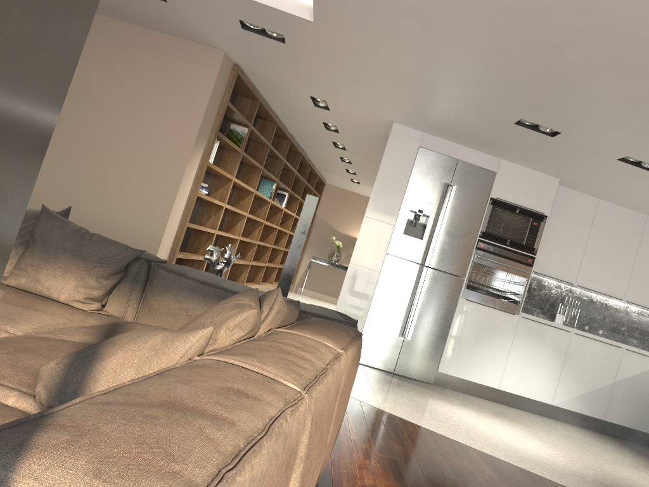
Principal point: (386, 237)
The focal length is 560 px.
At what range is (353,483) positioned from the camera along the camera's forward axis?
2555 mm

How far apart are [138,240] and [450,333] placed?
319cm

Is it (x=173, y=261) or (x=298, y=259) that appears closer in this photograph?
(x=298, y=259)

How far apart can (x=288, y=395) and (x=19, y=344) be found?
1.05 meters

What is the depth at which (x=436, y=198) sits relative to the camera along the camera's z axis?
19.2 feet

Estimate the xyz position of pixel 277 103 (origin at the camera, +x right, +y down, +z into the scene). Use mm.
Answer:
(-1281, -1586, 6587)

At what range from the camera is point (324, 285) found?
12325mm

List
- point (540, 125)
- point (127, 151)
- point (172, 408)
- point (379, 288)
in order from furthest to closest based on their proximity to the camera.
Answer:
point (379, 288) > point (127, 151) > point (540, 125) > point (172, 408)

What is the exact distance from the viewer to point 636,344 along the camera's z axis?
264 inches

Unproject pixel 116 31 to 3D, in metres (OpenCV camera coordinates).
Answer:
(-2.54, -1.95, 5.26)

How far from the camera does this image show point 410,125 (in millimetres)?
5781

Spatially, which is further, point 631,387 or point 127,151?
point 631,387

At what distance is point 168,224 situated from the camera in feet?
16.8

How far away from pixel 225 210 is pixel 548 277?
4.11m

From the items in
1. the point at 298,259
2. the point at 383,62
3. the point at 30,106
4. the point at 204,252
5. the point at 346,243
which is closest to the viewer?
the point at 30,106

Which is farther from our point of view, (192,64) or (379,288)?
(379,288)

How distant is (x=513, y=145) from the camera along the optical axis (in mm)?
5361

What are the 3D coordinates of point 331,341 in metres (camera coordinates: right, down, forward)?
(-0.19, 0.36, 1.97)

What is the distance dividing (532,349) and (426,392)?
1.36m

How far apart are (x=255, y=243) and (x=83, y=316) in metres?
5.81

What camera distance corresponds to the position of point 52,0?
0.25 m

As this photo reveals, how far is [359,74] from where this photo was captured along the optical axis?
4.71 metres

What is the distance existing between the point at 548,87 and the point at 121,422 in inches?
143
